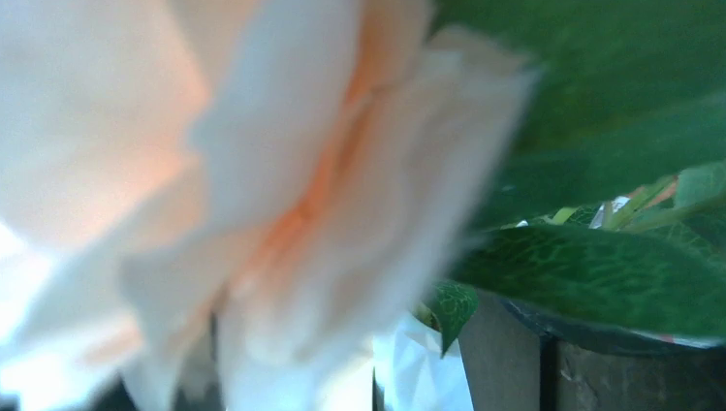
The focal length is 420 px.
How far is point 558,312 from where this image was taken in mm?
75

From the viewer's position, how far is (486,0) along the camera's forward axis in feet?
0.22

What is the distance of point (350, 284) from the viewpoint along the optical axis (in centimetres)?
6.9

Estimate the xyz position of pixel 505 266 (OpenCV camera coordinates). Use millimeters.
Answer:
(29, 12, 86)

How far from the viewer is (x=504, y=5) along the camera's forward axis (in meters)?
0.07

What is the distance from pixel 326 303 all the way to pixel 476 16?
0.05 m

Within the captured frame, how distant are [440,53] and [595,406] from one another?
5.9 cm

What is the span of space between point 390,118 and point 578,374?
50 mm

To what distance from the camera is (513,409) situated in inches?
3.55

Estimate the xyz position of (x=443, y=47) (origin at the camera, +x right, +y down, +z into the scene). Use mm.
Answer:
(13, -27, 71)

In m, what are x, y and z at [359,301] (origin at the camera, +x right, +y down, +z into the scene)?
(-0.001, 0.016, 0.069)

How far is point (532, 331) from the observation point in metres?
0.08

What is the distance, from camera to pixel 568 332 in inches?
2.94

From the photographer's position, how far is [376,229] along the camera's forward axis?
0.07 meters

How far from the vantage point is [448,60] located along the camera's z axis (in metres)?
0.07
